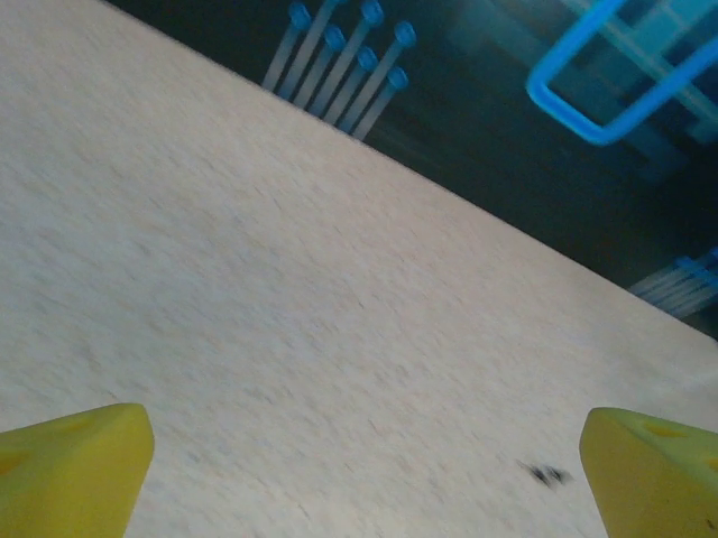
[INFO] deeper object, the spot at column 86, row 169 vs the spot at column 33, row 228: spot at column 86, row 169
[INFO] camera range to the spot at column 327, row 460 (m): 0.279
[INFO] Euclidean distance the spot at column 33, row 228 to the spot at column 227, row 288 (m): 0.120
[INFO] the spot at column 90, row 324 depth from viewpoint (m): 0.248
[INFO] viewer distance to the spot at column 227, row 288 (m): 0.309
